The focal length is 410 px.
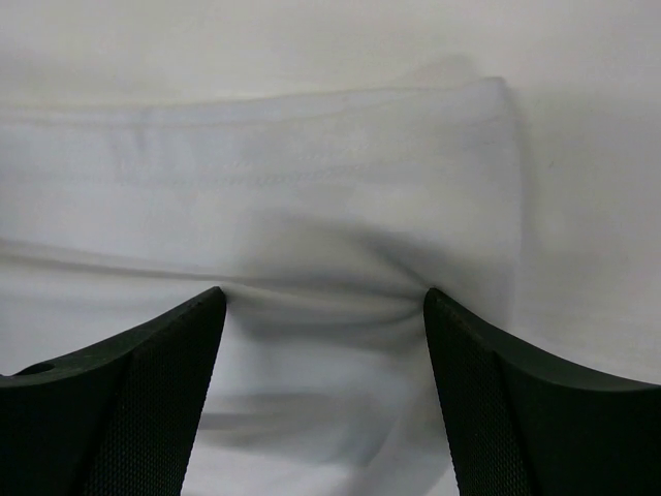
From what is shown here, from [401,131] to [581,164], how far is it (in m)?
0.06

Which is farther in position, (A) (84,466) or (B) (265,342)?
(B) (265,342)

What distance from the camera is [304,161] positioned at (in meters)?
0.15

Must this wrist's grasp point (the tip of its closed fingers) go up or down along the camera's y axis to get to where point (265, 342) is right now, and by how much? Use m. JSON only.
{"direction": "down", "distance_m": 0.019}

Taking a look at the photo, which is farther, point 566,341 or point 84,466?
point 566,341

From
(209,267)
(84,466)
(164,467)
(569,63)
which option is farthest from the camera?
(209,267)

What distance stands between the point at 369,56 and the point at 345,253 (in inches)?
2.78

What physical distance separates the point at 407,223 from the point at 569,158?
0.196 feet

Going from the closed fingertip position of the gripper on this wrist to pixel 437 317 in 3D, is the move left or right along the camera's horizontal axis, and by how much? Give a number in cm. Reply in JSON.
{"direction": "right", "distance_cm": 3.7}

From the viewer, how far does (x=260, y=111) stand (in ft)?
0.49

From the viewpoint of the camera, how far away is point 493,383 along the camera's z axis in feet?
0.27

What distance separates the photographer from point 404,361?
155mm

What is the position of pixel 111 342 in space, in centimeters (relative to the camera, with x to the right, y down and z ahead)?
(-5.3, 2.2, 9.3)

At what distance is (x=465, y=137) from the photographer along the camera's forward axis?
14.2cm

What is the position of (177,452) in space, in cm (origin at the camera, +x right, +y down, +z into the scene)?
(-4.3, 5.5, 10.7)

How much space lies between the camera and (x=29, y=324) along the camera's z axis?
17.2cm

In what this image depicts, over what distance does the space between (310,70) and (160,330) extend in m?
0.10

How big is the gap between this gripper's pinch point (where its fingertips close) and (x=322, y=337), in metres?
0.02

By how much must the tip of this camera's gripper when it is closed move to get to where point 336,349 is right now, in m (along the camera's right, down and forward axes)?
(0.004, 0.022, 0.009)

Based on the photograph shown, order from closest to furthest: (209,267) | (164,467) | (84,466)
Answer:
1. (84,466)
2. (164,467)
3. (209,267)

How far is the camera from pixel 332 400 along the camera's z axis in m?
0.16

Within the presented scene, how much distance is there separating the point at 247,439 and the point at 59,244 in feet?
0.37

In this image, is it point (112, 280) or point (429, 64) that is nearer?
point (429, 64)

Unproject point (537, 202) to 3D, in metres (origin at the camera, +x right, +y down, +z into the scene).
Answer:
(0.070, -0.015, 0.142)

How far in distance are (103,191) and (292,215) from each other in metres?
0.08

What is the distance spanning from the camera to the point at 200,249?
15.8cm

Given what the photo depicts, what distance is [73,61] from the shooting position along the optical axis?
153mm
